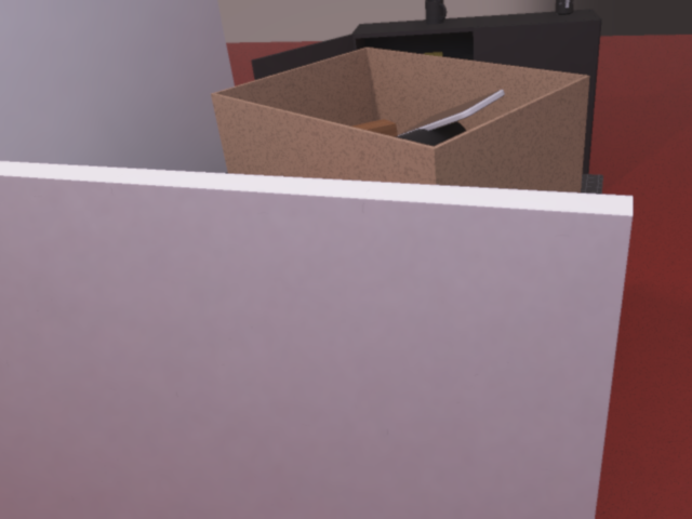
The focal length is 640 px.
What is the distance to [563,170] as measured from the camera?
2.646 ft

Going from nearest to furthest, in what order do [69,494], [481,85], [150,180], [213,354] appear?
1. [150,180]
2. [213,354]
3. [69,494]
4. [481,85]

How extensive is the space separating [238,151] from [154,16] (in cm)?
29.4

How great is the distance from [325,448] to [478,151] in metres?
0.375

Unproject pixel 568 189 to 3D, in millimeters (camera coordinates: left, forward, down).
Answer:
(-295, 831, -93)

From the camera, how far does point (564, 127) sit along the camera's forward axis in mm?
775

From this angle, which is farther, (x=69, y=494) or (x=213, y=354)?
(x=69, y=494)

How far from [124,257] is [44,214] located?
0.186 feet

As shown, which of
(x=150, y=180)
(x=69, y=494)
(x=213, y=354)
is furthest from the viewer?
(x=69, y=494)

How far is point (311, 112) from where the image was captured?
100.8 cm

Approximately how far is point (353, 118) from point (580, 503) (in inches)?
31.95

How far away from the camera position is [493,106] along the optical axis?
0.903 meters

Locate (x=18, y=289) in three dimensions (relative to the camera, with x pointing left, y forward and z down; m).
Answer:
(0.223, 0.451, 0.020)

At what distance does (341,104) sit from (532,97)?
0.326 metres

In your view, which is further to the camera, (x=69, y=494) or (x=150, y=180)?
(x=69, y=494)

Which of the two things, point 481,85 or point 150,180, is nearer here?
point 150,180

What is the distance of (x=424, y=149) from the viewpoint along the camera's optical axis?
62.5 centimetres

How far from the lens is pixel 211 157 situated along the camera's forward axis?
1.184m

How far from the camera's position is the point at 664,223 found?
217.8 cm

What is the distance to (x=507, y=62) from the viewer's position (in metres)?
2.134

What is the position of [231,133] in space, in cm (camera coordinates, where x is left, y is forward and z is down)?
(15.6, 88.7, -17.3)

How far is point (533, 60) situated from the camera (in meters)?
2.115

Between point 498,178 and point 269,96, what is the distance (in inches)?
15.69
